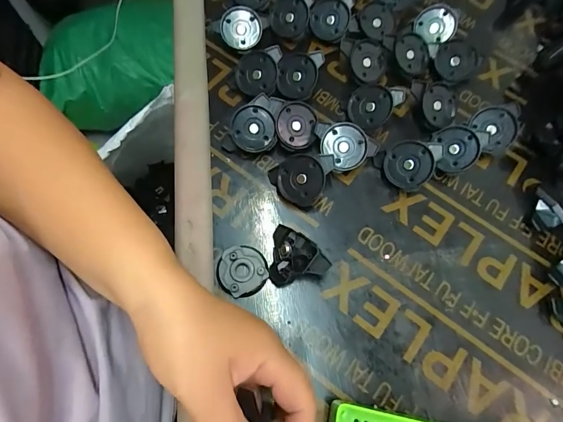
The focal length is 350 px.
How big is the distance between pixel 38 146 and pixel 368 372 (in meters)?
0.30

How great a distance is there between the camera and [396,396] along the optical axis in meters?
0.26

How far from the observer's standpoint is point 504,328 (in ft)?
0.94

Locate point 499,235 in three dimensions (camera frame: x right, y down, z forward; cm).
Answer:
(19.7, 2.2, 31.5)

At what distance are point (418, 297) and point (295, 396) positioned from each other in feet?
0.47

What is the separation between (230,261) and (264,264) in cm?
2.9

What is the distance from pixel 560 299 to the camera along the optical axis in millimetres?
292

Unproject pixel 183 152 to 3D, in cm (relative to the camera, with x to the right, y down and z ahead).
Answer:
(-9.3, -5.6, 33.0)

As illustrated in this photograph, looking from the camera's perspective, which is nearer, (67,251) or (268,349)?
(268,349)

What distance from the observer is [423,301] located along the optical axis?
29.2 centimetres

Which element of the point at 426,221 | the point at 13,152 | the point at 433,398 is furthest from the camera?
the point at 426,221

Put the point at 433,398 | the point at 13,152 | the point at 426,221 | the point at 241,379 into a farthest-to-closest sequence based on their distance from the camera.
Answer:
the point at 426,221
the point at 433,398
the point at 13,152
the point at 241,379

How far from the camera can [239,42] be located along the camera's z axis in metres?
0.36

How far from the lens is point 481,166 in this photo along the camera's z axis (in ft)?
1.11

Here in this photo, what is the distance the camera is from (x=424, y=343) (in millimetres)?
280

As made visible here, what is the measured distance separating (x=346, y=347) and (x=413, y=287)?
77mm

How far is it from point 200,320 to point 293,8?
329 mm

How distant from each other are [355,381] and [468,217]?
178 mm

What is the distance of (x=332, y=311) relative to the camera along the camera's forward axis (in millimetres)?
287

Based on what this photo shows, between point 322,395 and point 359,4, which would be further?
point 359,4

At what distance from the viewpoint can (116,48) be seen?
0.97m

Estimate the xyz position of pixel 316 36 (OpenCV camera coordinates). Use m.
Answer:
(0.038, -0.189, 0.378)

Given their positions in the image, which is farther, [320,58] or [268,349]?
[320,58]
